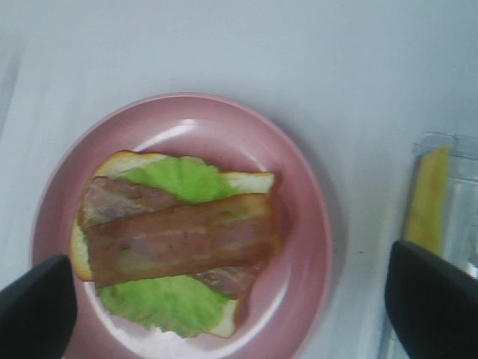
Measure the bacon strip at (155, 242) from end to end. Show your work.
Real size ≈ 12.4 cm
Edges: (88, 252), (275, 225)
Size in the image = √((275 - 88)² + (252 - 225)²) = 189 px
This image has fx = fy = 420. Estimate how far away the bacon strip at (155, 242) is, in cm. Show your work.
Distance from the camera = focal length · real size / size in the image = 420 · 12.4 / 189 = 27.6 cm
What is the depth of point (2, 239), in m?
0.342
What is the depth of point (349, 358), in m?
0.272
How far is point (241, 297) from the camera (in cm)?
26.7
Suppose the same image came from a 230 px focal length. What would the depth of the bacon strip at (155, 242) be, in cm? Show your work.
Distance from the camera = focal length · real size / size in the image = 230 · 12.4 / 189 = 15.1 cm
